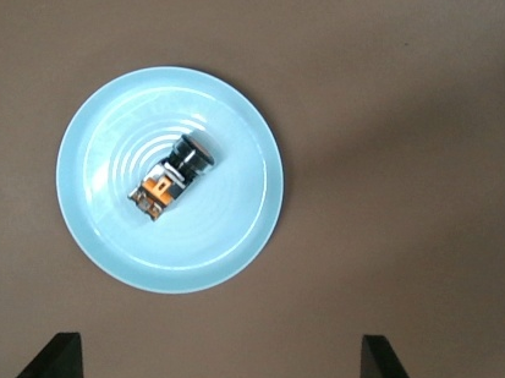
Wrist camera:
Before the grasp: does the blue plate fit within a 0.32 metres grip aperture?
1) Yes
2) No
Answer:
1
